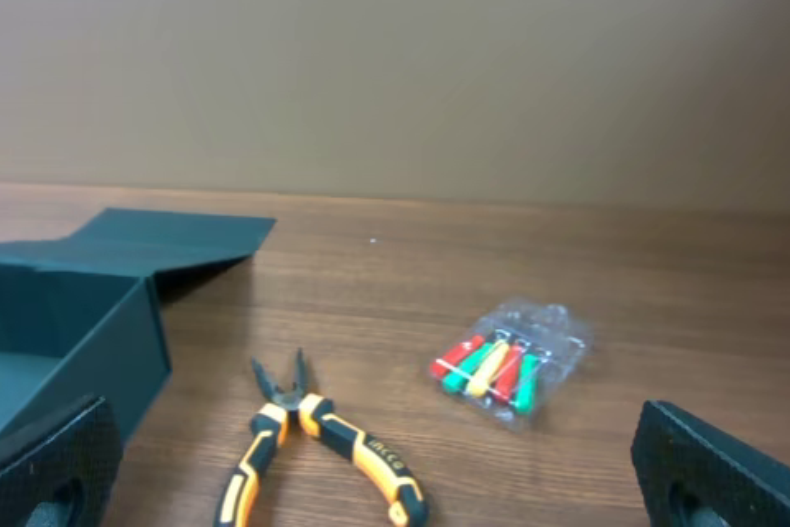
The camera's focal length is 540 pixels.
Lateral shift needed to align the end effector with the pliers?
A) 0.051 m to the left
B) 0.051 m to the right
A

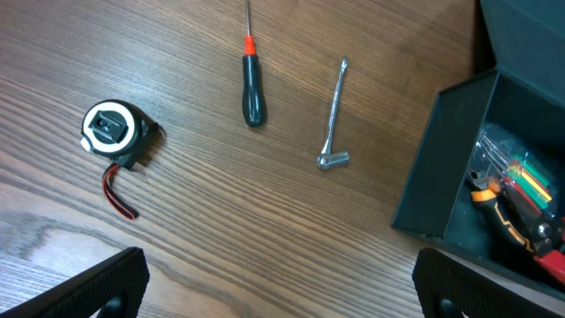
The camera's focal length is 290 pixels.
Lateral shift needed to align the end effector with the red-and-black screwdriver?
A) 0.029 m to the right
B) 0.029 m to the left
B

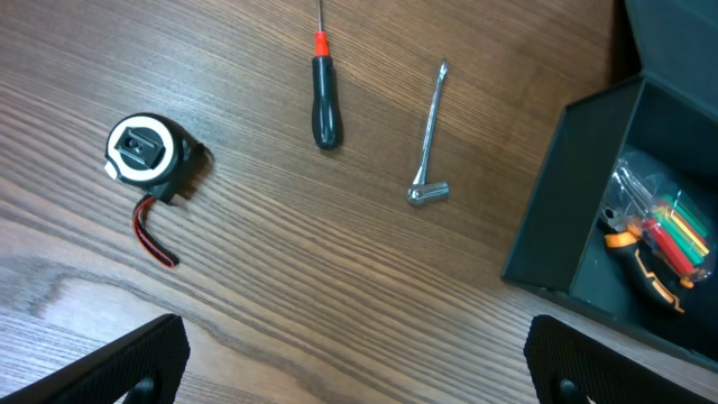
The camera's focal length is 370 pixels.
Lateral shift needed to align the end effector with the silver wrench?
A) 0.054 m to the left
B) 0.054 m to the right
B

